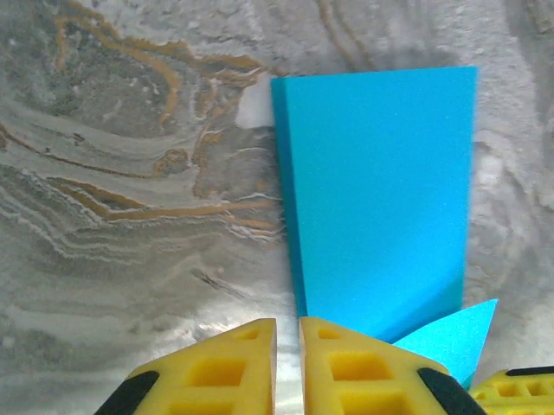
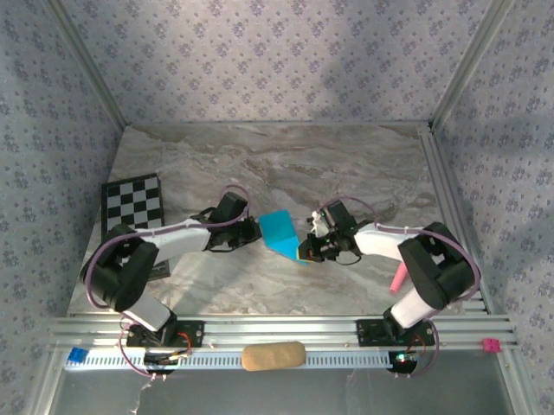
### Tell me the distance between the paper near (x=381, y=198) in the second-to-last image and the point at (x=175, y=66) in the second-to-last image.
Around 8.2 centimetres

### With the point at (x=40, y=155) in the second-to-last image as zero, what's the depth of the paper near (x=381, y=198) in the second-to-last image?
Around 5.0 centimetres

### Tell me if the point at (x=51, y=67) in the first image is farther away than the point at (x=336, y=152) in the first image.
No

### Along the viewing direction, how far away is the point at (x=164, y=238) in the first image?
Around 9.4 centimetres

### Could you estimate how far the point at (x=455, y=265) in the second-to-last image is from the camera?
Around 16.6 centimetres

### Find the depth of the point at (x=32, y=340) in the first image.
Around 8.1 centimetres

